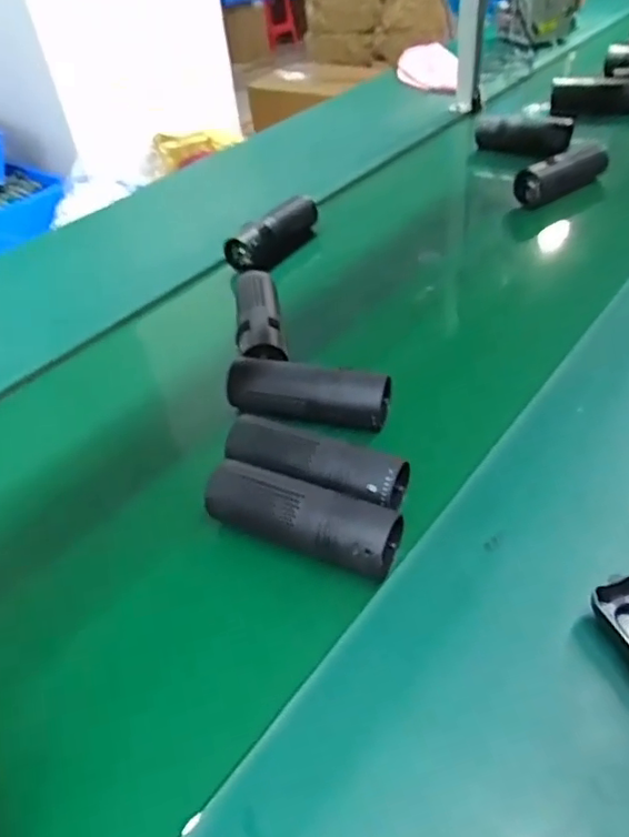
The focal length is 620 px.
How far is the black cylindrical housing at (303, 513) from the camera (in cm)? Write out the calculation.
Endpoints: (208, 482), (396, 550)
Actual size: about 16.7 cm
Size in the image = sqrt((396 - 208)^2 + (550 - 482)^2) = 200 px
Distance = focal length * actual size / size in the image = 620 * 16.7 / 200 = 51.8 cm
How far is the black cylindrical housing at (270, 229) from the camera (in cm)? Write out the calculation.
Endpoints: (232, 267), (316, 205)
Actual size: about 15.8 cm
Size in the image = sqrt((316 - 232)^2 + (267 - 205)^2) = 104 px
Distance = focal length * actual size / size in the image = 620 * 15.8 / 104 = 94.2 cm
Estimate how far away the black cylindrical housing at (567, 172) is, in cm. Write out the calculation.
Endpoints: (514, 197), (608, 153)
Actual size: about 16.6 cm
Size in the image = sqrt((608 - 514)^2 + (197 - 153)^2) = 104 px
Distance = focal length * actual size / size in the image = 620 * 16.6 / 104 = 99.0 cm
